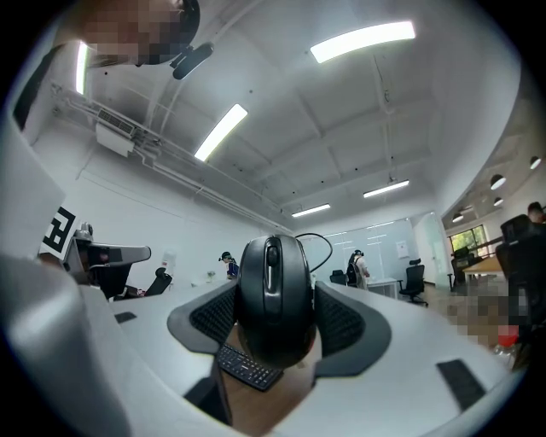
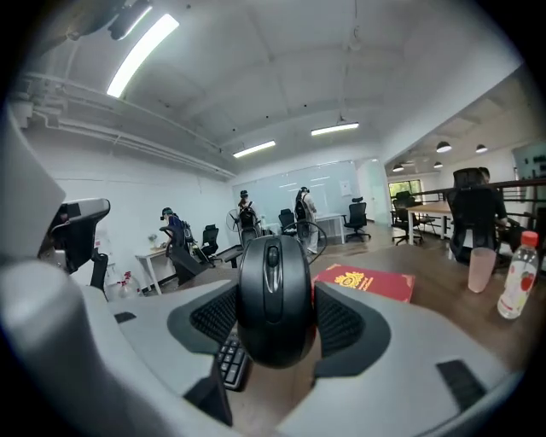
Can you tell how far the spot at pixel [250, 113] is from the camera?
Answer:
2.90 metres.
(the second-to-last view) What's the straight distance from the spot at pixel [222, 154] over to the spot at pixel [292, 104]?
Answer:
2.06 metres.
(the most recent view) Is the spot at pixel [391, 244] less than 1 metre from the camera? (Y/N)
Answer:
N.
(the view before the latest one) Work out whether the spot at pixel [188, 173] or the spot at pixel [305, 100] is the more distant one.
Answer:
The spot at pixel [188, 173].
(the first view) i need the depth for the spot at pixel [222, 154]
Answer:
3.05 metres.
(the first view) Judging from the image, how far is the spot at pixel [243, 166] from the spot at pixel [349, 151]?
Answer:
2.89 metres.
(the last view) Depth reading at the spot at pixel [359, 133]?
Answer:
3.45 metres.
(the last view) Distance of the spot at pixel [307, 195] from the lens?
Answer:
2.86 metres.
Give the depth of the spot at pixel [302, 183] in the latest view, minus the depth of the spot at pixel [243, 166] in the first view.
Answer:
0.66 metres.
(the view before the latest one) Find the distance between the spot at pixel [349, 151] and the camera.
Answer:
2.82 metres.
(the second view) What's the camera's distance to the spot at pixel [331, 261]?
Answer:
0.63 metres.
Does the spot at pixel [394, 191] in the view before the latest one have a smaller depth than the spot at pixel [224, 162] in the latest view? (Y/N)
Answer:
Y.
